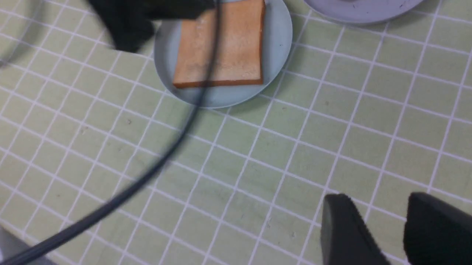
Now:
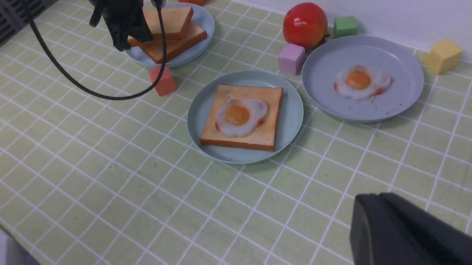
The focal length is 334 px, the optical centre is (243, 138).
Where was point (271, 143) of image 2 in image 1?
[257, 76]
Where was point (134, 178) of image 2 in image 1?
[109, 141]
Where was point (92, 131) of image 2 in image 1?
[52, 92]
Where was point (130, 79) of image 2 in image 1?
[81, 16]
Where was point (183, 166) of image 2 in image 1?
[162, 118]
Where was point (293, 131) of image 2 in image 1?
[282, 54]
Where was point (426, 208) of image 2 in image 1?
[450, 127]
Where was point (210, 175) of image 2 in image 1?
[193, 124]
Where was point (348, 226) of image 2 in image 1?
[357, 161]
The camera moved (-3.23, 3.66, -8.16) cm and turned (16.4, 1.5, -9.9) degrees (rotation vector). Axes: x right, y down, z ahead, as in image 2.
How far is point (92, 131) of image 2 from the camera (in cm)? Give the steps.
In image 1: (52, 92)
Lens distortion: small
Corrected for the turn = (52, 92) rotated by (-16.4, -1.5, 9.9) degrees = (45, 155)
Disparity in x = 45 − 92 = -47 px
Pixels from centre = 45 − 243 = -198 px
Depth = (focal length × move right − pixels from centre × move ahead) ÷ disparity = (334 × (-3.23) − (-198) × (-8.16)) ÷ (-47) = (-1078.82 − 1615.68) ÷ (-47) = -2694.5 ÷ (-47) = 57.3 cm
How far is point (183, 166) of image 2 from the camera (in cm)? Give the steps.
In image 1: (162, 118)
Lens distortion: small
Corrected for the turn = (162, 118) rotated by (-16.4, -1.5, 9.9) degrees = (147, 200)
Disparity in x = 147 − 183 = -36 px
Pixels from centre = 147 − 243 = -96 px
Depth = (focal length × move right − pixels from centre × move ahead) ÷ disparity = (334 × (-3.23) − (-96) × (-8.16)) ÷ (-36) = (-1078.82 − 783.36) ÷ (-36) = -1862.18 ÷ (-36) = 51.7 cm
